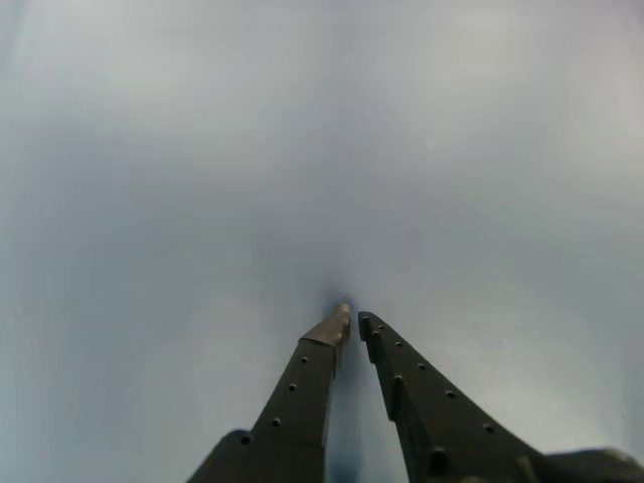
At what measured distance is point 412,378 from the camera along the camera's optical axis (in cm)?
8.0

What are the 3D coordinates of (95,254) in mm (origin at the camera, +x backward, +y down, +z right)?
(-137, 7, -122)

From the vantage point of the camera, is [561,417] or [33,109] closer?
[561,417]

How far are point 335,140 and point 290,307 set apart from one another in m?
0.096

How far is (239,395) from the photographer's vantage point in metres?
0.128

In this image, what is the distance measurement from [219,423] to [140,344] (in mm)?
59

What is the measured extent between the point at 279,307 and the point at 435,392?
0.263 ft

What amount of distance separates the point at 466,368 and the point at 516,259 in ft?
0.206

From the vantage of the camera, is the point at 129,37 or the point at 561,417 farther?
the point at 129,37

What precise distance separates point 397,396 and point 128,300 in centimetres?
14.1

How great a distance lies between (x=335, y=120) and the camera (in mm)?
140

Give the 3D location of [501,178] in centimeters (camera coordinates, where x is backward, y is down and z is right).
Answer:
(-13.4, -3.4, 10.2)

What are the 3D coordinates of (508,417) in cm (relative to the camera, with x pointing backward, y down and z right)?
(-12.3, 8.8, 9.7)

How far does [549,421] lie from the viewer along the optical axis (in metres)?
0.122

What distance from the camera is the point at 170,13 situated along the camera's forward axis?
0.491 ft

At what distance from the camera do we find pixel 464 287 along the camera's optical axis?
0.129 m

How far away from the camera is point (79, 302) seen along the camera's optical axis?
13.5cm

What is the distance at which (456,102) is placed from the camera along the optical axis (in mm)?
140

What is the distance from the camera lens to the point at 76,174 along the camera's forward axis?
0.142 meters

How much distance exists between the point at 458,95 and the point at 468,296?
11.3 cm
